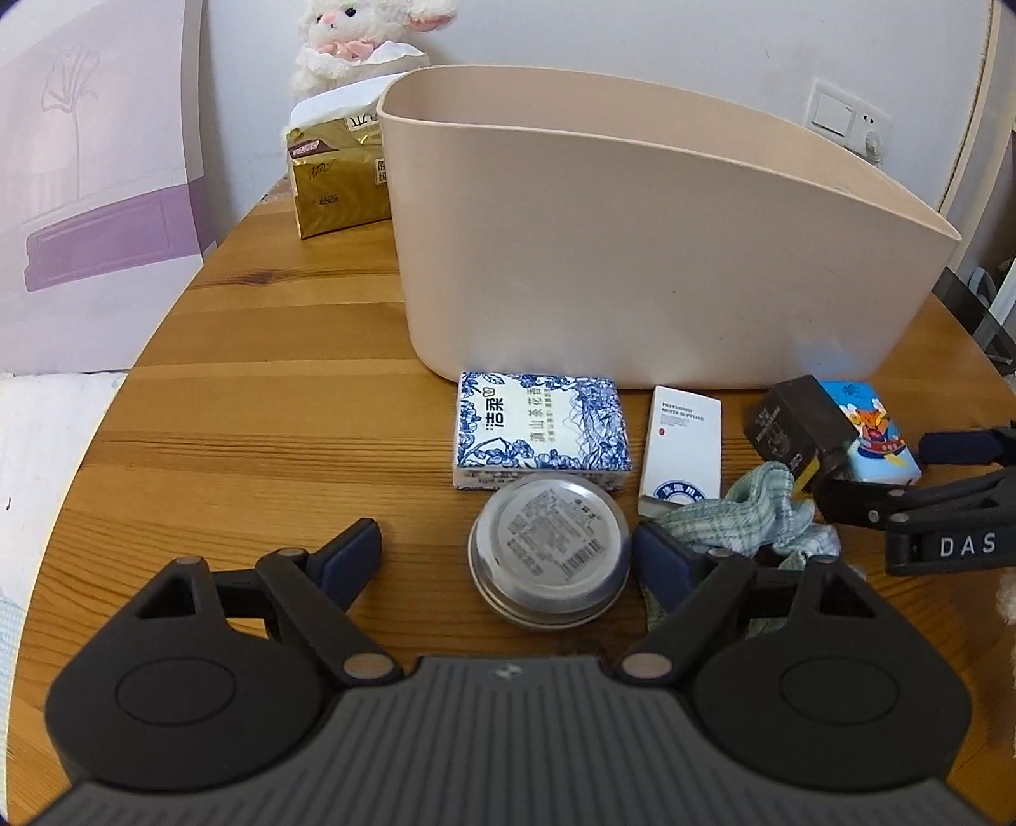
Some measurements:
[request] Let me know the depth of the round metal tin.
[reply] Roughly 139mm.
[request] I'm trying to tell which is farther from the camera, the blue-and-white patterned box at (540, 429) or the green checked cloth.
[reply] The blue-and-white patterned box.
[request] In three-dimensional space, how far apart are the white box at (683, 448) and the beige plastic bin at (635, 253)?
[reply] Roughly 77mm.
[request] depth check: the beige plastic bin vs the white plush lamb, which is farther
[reply] The white plush lamb.
